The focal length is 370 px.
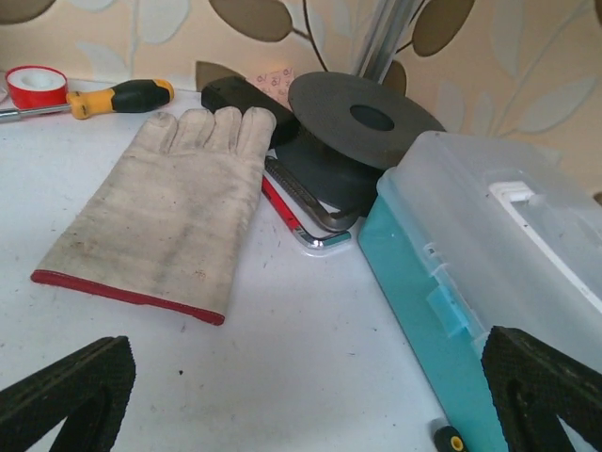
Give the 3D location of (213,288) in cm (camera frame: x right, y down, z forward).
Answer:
(-6.2, 4.7, 26.6)

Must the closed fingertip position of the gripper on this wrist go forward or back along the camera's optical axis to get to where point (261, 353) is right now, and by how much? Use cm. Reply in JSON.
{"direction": "forward", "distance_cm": 16.3}

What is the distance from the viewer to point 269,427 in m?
0.23

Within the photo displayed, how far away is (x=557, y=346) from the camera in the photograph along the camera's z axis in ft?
0.67

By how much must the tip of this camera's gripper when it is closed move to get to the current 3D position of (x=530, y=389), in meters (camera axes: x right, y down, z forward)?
(0.048, 0.002, -0.019)

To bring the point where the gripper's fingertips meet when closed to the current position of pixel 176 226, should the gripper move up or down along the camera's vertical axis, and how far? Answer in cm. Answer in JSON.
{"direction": "up", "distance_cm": 3.1}

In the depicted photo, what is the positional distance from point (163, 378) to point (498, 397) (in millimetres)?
202

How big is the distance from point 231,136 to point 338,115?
117 millimetres

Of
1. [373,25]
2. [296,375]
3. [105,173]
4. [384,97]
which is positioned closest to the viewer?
[296,375]

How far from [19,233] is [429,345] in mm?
318

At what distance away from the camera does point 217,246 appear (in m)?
0.29

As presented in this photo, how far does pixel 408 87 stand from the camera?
0.52 meters

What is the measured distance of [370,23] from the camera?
0.52 m

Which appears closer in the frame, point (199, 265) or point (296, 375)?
point (296, 375)

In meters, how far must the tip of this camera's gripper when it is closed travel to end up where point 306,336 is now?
0.19

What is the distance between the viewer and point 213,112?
0.44 m

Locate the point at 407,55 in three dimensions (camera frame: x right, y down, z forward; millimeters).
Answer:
(155, -239, 512)

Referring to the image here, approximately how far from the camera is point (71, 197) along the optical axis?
30.5 cm

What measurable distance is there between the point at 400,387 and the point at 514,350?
0.21 metres

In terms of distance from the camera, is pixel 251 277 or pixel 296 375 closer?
pixel 296 375

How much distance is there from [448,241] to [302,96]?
0.761ft

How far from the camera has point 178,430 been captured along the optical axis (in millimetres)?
210

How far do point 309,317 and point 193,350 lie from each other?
9.3 centimetres

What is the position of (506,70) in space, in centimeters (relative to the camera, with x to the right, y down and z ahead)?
(22.1, -16.3, 38.3)

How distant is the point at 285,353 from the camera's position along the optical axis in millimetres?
264

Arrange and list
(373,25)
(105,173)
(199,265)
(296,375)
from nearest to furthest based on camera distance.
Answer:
(296,375)
(199,265)
(105,173)
(373,25)
